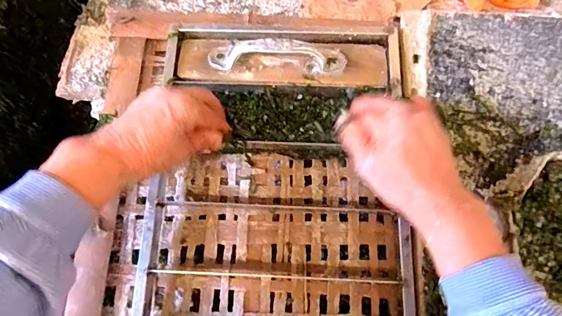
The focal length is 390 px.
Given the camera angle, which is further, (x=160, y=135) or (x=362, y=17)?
(x=362, y=17)

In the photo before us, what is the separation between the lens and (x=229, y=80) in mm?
409

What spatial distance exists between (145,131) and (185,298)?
6.55 inches

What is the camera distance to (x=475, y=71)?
0.415m

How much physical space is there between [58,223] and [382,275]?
0.907ft

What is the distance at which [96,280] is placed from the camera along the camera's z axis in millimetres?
369

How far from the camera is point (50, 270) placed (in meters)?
0.244

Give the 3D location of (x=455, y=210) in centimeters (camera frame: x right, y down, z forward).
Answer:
(12.6, 3.8, 28.3)

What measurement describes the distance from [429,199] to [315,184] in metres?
0.136

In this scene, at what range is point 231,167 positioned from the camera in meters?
0.409

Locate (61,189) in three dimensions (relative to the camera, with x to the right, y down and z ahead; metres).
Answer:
(-0.146, 0.021, 0.260)

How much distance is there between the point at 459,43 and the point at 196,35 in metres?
0.290

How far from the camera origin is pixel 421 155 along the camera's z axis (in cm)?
29.9

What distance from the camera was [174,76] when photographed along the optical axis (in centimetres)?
40.9

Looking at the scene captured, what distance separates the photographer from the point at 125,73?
1.442 ft

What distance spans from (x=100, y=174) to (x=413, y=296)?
0.276m

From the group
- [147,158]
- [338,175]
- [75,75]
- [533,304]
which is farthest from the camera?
[75,75]

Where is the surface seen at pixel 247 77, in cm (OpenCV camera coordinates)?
(-3.5, -8.4, 40.9)

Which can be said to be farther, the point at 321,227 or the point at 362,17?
the point at 362,17

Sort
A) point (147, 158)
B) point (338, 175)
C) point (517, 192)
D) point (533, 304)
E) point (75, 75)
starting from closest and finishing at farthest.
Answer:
point (533, 304) < point (147, 158) < point (517, 192) < point (338, 175) < point (75, 75)

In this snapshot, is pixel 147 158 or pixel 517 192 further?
pixel 517 192

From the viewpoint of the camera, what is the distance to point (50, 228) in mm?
246

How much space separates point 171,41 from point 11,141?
23.1 centimetres
